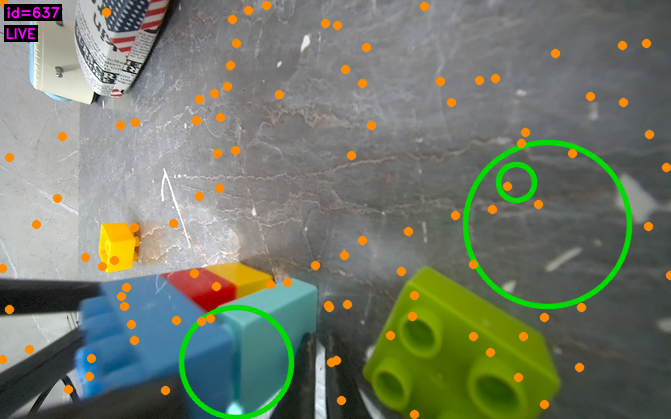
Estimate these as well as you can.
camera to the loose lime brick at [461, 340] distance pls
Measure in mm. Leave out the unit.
53
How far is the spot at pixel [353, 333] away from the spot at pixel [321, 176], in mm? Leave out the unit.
60
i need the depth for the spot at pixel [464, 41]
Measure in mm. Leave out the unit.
67
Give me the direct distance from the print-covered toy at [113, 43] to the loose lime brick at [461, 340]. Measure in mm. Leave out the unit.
264
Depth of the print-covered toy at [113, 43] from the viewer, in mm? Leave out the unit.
174
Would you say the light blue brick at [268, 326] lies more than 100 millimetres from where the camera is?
No.
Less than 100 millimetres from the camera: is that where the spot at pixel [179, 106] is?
No.
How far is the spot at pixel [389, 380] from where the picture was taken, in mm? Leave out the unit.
63
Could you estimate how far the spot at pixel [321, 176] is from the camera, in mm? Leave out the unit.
98
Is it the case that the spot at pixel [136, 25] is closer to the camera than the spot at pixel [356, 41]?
No.
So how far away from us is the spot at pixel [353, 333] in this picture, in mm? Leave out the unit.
91
